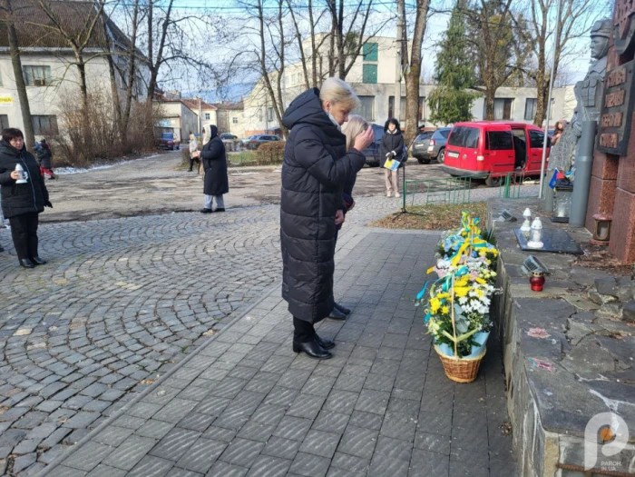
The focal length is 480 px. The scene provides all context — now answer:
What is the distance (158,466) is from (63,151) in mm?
25737

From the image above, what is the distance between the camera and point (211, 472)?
2.46 m

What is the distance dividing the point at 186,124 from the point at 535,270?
71.5 meters

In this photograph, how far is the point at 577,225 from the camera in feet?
17.2

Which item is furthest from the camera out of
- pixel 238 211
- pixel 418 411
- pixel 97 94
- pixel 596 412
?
pixel 97 94

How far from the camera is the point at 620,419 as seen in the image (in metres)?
1.86

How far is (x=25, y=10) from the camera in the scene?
30000mm

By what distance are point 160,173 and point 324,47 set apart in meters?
27.4

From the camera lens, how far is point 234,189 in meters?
14.6

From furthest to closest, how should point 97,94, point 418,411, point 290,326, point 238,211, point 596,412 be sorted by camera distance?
point 97,94
point 238,211
point 290,326
point 418,411
point 596,412

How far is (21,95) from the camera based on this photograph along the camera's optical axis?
20953 millimetres

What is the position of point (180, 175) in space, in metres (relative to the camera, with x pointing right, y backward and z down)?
(-5.53, -19.45, -2.52)

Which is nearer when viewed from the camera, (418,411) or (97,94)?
(418,411)

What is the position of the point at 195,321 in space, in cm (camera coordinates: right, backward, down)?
(-114, -451, 77)

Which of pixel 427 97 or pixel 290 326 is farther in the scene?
pixel 427 97

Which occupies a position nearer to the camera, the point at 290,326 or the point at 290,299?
the point at 290,299

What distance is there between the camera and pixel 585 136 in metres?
5.19

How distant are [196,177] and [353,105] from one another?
53.2ft

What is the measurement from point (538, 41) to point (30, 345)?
30.6 metres

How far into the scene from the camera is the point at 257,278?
18.8ft

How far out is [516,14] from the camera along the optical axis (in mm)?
30641

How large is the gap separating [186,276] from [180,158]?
1046 inches

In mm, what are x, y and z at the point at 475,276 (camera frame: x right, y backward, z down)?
(1026, -3135, 247)
